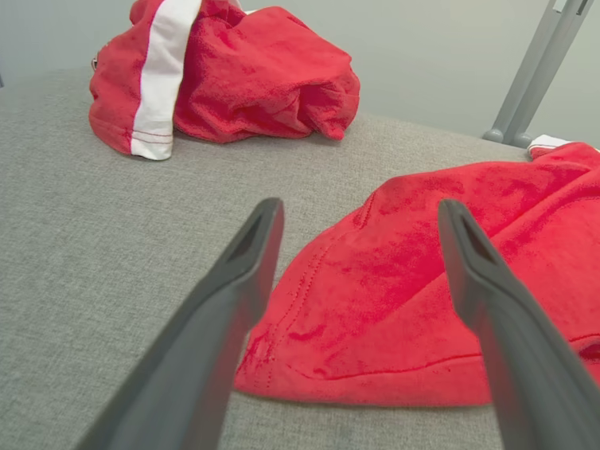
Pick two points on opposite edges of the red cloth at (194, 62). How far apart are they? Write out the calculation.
Actual size ≈ 17.7 cm
Edges: (94, 73), (336, 47)
Apparent size = √((336 - 94)² + (73 - 47)²) = 243 px
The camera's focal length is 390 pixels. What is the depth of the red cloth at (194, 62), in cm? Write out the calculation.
Depth = focal length × actual size / apparent size = 390 × 17.7 / 243 = 28.4 cm
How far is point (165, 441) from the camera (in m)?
0.056
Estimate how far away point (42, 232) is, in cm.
20.2
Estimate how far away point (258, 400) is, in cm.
15.9
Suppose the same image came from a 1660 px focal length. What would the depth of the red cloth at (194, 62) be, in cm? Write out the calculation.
Depth = focal length × actual size / apparent size = 1660 × 17.7 / 243 = 120.9 cm
